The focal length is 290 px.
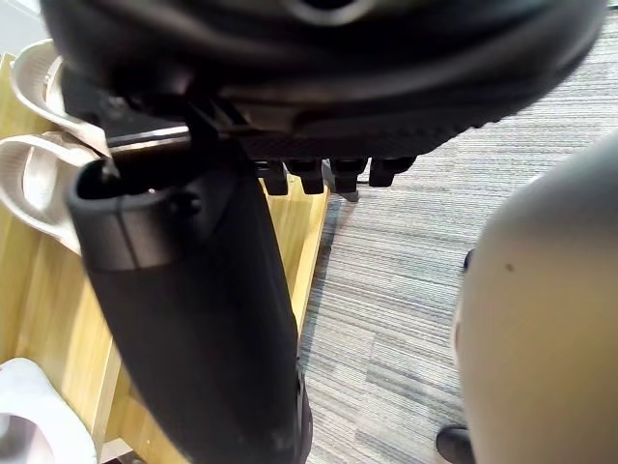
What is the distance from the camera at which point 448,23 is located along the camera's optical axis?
0.145ft

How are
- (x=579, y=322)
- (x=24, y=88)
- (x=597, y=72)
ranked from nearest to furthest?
1. (x=579, y=322)
2. (x=24, y=88)
3. (x=597, y=72)

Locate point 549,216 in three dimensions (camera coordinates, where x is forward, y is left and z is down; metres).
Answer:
(0.111, -0.089, -0.007)

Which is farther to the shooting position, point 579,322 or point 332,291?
point 332,291

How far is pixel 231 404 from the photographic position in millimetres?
60

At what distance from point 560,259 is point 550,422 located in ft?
0.178

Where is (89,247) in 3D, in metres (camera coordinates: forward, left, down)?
(0.048, 0.037, 0.002)

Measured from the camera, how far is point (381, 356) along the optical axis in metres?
0.585

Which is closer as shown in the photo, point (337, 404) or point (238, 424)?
point (238, 424)

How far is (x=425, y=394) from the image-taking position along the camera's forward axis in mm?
538

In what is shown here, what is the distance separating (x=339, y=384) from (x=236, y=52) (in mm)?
672

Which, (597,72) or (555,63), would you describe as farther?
(597,72)

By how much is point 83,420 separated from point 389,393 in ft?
1.600

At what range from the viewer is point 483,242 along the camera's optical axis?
0.443 ft

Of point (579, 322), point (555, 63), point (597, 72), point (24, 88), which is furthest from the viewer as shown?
point (597, 72)

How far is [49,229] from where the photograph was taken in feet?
0.894

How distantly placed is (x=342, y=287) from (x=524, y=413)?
0.548m

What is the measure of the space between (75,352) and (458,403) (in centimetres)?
56.8

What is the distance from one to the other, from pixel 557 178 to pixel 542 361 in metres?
0.072

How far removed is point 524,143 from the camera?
520 millimetres

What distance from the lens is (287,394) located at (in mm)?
69

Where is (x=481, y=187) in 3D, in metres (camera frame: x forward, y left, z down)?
(0.543, -0.310, -0.090)

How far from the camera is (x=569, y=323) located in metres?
0.097
